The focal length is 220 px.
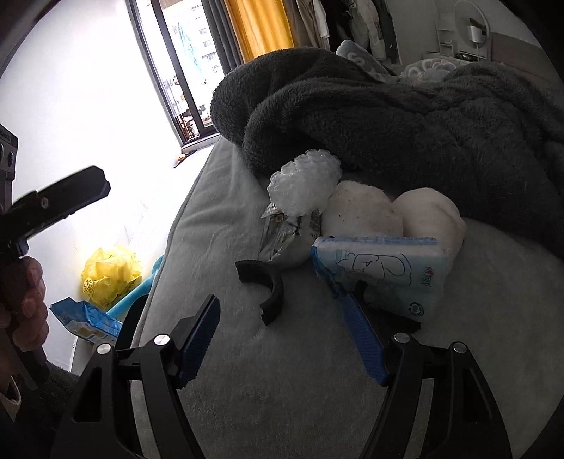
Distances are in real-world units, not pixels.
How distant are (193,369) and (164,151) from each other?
2076 mm

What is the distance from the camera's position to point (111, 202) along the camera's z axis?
3.281 ft

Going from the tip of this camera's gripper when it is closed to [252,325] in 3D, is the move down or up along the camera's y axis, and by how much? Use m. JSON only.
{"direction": "down", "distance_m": 0.022}

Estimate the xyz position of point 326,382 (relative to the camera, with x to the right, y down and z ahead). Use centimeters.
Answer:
(2.5, 8.1, 10.0)

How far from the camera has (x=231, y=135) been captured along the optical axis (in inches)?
12.55

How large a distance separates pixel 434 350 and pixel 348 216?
89 millimetres

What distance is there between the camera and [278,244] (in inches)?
6.02

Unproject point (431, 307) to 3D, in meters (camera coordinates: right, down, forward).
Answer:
(0.081, 0.037, 0.092)

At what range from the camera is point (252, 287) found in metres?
0.160

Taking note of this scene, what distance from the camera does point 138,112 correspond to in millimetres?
1270

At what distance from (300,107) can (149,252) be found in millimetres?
1087

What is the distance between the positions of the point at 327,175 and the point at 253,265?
0.081 metres

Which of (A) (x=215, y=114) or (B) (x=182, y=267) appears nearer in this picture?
(B) (x=182, y=267)

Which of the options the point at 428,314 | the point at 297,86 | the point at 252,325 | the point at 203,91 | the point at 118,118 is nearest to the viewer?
the point at 428,314

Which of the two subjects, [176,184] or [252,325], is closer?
[252,325]

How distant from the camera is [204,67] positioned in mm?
1529

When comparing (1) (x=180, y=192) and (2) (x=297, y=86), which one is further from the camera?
(1) (x=180, y=192)

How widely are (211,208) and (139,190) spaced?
55.93 inches

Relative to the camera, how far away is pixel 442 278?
0.257 ft

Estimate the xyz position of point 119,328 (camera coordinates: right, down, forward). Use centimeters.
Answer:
(-59.3, 32.9, 57.4)

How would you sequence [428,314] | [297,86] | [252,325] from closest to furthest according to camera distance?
[428,314] < [252,325] < [297,86]

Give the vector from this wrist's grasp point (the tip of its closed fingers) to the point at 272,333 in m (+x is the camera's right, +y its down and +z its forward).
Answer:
(-0.007, 0.025, 0.000)

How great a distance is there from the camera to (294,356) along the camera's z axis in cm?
11.5

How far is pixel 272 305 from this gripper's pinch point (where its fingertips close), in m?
0.009

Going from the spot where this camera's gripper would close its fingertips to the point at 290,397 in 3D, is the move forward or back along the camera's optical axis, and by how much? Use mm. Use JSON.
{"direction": "back", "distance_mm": 33}

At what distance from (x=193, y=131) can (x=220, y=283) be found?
241.5 centimetres

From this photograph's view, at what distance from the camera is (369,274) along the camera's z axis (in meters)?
0.100
